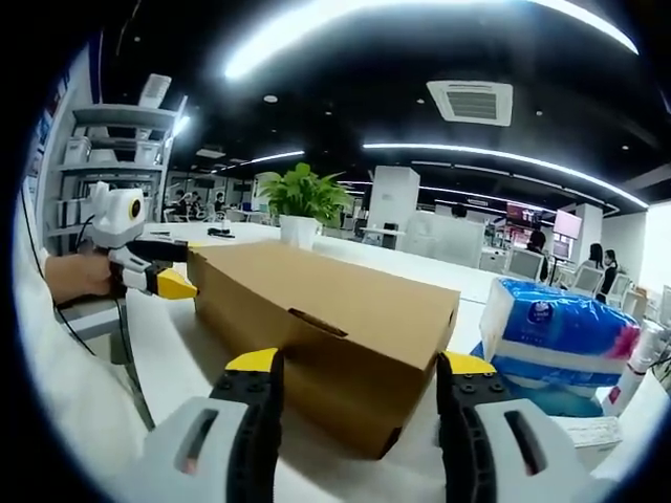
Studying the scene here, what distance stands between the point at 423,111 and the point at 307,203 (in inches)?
108.45

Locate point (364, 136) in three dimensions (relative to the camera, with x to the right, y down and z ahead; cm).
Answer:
(21.0, -225.7, 374.0)

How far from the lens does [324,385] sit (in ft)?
0.341

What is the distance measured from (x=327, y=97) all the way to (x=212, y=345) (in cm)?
330.0

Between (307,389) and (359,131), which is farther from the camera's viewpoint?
(359,131)

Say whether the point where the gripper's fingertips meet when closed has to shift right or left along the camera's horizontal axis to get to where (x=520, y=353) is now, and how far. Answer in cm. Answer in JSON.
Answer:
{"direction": "right", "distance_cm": 8.8}

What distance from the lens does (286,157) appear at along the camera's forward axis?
5.007m

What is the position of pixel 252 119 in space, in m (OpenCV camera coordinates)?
(-1.848, -2.489, 3.159)

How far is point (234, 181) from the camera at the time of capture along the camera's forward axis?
512.2cm

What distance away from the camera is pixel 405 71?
1720mm

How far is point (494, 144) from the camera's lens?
271.6cm

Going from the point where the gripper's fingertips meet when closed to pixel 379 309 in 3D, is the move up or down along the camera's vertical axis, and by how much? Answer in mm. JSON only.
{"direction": "up", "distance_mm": 23}

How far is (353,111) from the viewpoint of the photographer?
285.9 cm

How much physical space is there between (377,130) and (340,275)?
12.855 feet

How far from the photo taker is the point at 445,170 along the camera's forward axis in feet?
16.213

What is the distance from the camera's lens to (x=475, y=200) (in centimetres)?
487.5

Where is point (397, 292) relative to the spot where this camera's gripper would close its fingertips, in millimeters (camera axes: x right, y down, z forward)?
(23, -27, 39)

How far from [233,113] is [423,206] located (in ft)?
16.102

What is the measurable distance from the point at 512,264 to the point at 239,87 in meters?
4.149

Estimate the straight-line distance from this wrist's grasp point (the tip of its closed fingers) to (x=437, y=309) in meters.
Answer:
0.051

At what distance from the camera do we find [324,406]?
108 millimetres

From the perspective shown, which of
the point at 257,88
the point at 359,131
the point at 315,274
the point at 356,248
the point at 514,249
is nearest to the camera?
the point at 315,274

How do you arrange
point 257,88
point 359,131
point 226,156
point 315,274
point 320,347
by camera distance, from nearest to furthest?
point 320,347 < point 315,274 < point 257,88 < point 359,131 < point 226,156

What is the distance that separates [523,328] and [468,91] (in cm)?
260.2

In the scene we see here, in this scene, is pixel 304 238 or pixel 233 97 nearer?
pixel 304 238

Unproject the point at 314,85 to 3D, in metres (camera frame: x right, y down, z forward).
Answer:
(-0.514, -2.237, 2.219)

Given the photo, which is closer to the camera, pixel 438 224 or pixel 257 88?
pixel 438 224
